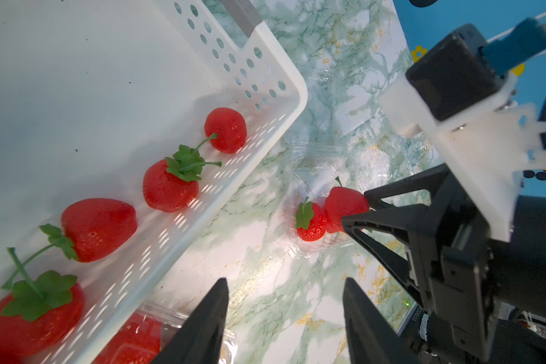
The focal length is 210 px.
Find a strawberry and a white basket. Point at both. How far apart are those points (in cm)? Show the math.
Strawberry: at (226, 123), depth ≈ 19.0 cm
White basket: at (97, 83), depth ≈ 17.1 cm
Offset across the image ≈ 10.3 cm
Depth offset = 19.0 − 17.1 = 1.9 cm
Distance = √(offset across the image² + depth offset²) = √(10.3² + 1.9²) = 10.5 cm
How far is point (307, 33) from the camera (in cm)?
28.9
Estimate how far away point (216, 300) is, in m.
0.08
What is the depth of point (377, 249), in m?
0.17
